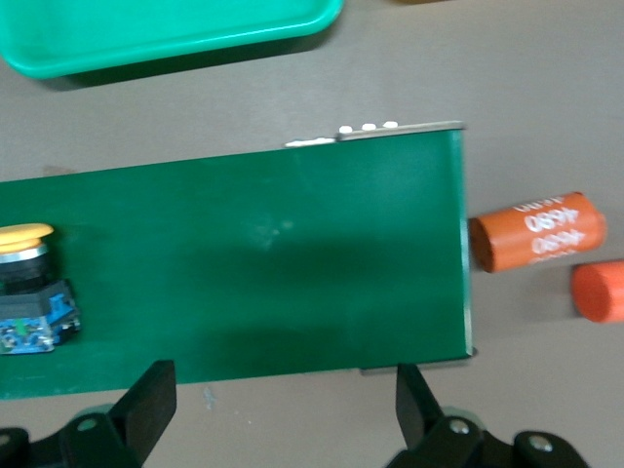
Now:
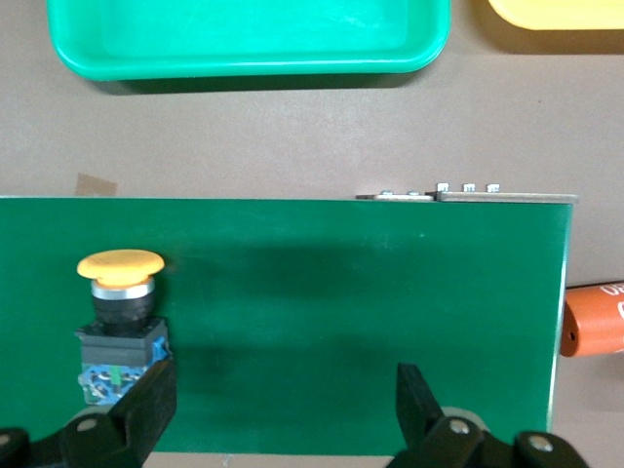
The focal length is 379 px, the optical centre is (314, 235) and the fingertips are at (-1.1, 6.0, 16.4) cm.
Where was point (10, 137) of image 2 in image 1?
out of view
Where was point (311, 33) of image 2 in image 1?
[227, 11]
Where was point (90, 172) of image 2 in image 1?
[53, 162]
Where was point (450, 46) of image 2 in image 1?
[354, 4]
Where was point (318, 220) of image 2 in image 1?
[222, 173]
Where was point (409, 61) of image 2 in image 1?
[312, 23]
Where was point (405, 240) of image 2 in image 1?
[307, 181]
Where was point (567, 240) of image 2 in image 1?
[461, 164]
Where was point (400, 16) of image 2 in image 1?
out of view
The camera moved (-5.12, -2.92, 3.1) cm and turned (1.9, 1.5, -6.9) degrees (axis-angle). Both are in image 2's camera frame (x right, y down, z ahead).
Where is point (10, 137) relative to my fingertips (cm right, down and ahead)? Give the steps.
Same point in image 1: out of view, so can't triangulate
Depth by eye ≈ 26.8 cm
Right of the camera ≈ -21.8 cm
Down from the camera ≈ -7.0 cm
Offset = (right, down, depth) - fingertips = (-21.8, -7.0, 26.8) - (-1.1, 6.0, 16.4) = (-20.7, -13.0, 10.4) cm
Would closing now pinch that exact spot? no
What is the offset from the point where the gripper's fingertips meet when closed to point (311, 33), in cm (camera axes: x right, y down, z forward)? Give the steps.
Same point in image 1: (227, 11)
Lens distortion: small
Corrected for the turn = (227, 11) rotated by (-1.9, -1.5, 6.9) degrees = (245, 17)
Parallax in x = 245 - 311 = -66 px
Pixels from centre = 245 - 314 = -69 px
Depth = (focal length · move right - pixels from centre · move ahead) / parallax = (379 · (-5.12) - (-69) · 3.1) / (-66) = (-1940.48 - (-213.9)) / (-66) = -1726.58 / (-66) = 26.2 cm
Right of the camera = (x - centre x) · depth / focal length = (311 - 314) · 26.2 / 379 = -0.2 cm
Down from the camera = (y - centre y) · depth / focal length = (33 - 235) · 26.2 / 379 = -14.0 cm
Offset = (right, down, depth) - fingertips = (-0.2, -14.0, 26.2) - (-1.1, 6.0, 16.4) = (0.9, -20.0, 9.8) cm
Would closing now pinch that exact spot? no
